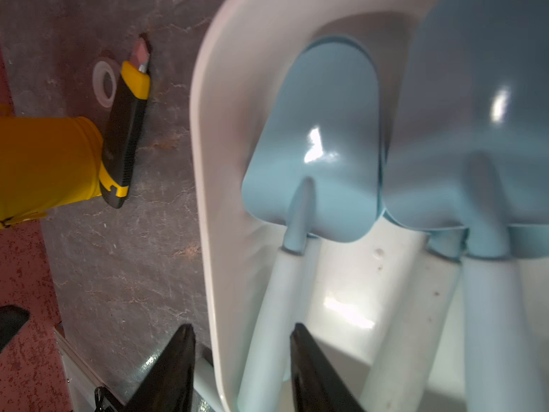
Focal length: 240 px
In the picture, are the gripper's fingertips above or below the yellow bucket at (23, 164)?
below

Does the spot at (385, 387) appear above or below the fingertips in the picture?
below

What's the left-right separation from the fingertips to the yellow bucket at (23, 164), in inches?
8 inches to the left

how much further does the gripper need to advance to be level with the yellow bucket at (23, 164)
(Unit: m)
0.15 meters

